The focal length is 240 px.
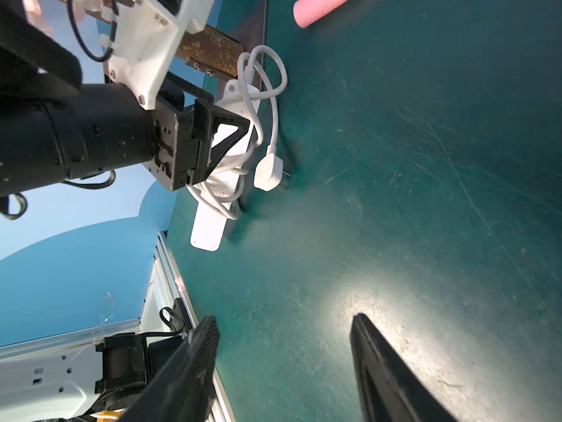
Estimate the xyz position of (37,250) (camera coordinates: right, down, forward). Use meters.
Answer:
(-0.528, 0.078, 0.515)

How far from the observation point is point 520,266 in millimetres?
134

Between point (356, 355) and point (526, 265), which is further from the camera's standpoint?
point (526, 265)

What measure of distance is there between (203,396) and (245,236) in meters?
0.26

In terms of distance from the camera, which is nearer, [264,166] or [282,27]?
[264,166]

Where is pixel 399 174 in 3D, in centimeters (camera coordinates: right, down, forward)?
(9.3, -2.7, 18.5)

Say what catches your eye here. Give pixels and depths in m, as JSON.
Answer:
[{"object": "plug", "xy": [267, 175], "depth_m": 0.256}]

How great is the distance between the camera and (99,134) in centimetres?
16.3

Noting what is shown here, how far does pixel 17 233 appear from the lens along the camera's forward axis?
48.1cm

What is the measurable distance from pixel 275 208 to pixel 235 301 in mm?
147

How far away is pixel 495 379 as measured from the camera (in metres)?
0.14

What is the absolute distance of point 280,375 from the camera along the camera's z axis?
0.888 feet

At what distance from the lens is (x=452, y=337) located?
0.16 meters

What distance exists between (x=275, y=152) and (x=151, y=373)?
0.24 m

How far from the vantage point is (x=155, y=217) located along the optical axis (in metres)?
0.62

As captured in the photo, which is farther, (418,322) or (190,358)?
(418,322)

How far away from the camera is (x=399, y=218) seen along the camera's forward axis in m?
0.18

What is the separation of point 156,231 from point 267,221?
462 millimetres
